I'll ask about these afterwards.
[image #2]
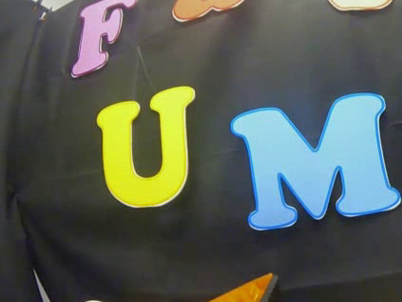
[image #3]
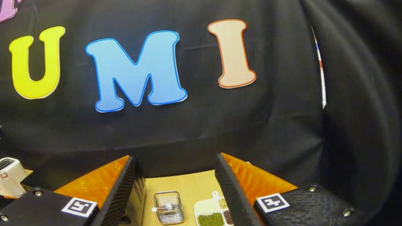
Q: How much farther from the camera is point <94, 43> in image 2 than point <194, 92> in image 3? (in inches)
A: 10.1 in.
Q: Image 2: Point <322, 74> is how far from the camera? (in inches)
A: About 24.0 in.
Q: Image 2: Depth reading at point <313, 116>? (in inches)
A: About 23.9 in.
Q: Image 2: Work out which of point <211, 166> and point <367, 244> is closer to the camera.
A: Point <367, 244>.
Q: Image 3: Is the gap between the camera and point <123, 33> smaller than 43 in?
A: Yes.
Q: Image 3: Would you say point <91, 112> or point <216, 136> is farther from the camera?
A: Point <216, 136>.
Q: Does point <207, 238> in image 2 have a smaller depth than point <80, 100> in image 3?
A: No.
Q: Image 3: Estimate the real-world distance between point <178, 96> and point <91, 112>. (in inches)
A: About 12.7 in.
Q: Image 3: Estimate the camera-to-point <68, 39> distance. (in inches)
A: About 18.6 in.
